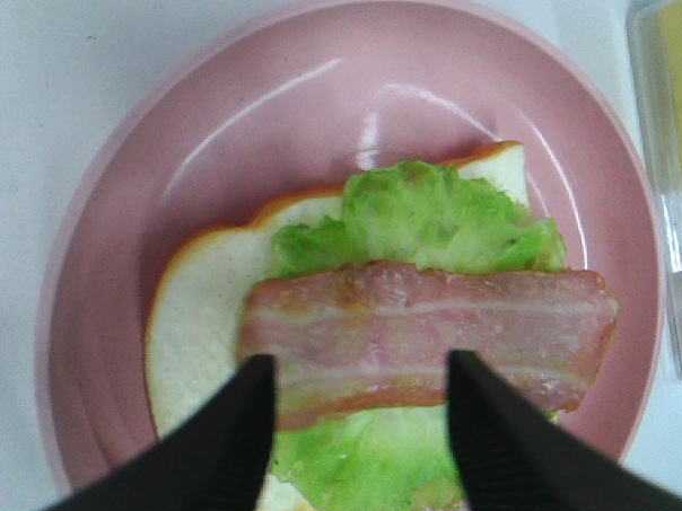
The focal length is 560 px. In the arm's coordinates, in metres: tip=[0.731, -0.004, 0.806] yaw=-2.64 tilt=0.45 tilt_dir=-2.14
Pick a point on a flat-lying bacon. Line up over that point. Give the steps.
Flat-lying bacon: pixel (429, 327)
Going straight down, the gripper lands at: (307, 344)
Offset right in the image: about 0.038 m
Offset up in the image: about 0.001 m
Image right, in the arm's axes = (cos(yaw), sin(yaw)) = (cos(-2.64), sin(-2.64)) = (-0.877, -0.481)
Image up, in the arm's axes = (-sin(yaw), cos(yaw)) = (0.481, -0.877)
Move = offset right * image right + offset up * image up = 0.038 * (-0.877, -0.481) + 0.001 * (0.481, -0.877) = (-0.033, -0.019) m
Target = tip + move = (0.731, -0.004) + (-0.033, -0.019) = (0.698, -0.023) m
Distance to move = sqrt((-0.033)^2 + (-0.019)^2) = 0.038 m
Lined up to begin with (within 0.02 m)? 0.038 >= 0.02, so no
